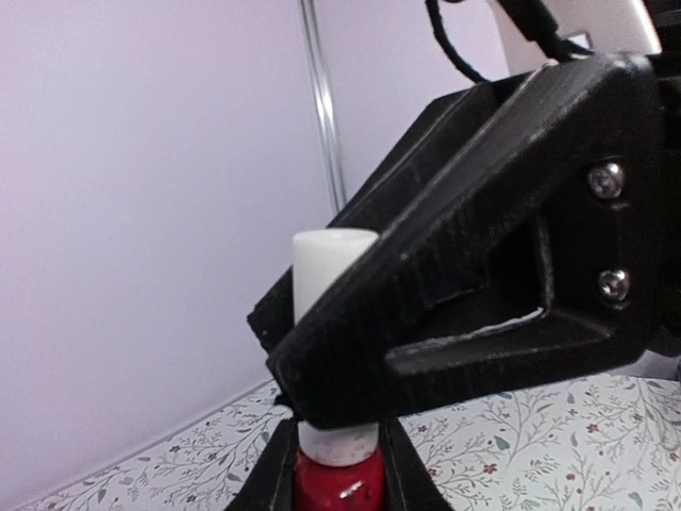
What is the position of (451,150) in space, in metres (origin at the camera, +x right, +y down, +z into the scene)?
(0.026, -0.022, 0.077)

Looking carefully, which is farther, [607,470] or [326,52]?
[326,52]

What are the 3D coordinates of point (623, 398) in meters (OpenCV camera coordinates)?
(0.433, 0.224, 0.400)

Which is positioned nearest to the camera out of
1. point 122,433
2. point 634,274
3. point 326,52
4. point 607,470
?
point 634,274

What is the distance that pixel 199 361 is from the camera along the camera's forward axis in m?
0.603

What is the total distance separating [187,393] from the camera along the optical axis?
582mm

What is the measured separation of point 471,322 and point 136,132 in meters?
0.598

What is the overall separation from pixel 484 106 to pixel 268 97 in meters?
0.707

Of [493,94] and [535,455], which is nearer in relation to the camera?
[493,94]

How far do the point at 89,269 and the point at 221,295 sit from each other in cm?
24.6

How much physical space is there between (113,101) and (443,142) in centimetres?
59.5

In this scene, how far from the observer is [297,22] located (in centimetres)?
74.7

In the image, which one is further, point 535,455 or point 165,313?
point 165,313

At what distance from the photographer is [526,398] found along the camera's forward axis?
480 millimetres

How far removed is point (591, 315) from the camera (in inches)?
2.48

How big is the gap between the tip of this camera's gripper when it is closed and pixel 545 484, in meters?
0.397

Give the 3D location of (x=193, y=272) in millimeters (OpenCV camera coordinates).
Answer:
(-249, 37, 596)

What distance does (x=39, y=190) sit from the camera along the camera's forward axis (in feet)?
1.318

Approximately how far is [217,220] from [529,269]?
61.0 cm

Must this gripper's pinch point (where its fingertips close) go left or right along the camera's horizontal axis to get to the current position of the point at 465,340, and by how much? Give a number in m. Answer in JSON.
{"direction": "right", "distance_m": 0.024}

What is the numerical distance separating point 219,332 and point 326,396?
24.97 inches

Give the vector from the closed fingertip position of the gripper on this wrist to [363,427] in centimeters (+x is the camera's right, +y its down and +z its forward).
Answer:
(0.5, -1.7, -2.7)

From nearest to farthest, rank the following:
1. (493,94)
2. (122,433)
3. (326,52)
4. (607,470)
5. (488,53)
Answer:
(493,94) < (607,470) < (122,433) < (488,53) < (326,52)

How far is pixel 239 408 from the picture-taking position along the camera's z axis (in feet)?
1.959

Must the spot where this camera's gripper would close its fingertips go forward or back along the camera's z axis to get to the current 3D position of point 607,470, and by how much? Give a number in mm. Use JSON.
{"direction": "forward", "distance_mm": 204}

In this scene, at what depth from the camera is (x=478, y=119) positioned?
7.9 cm

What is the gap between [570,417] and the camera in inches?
16.05
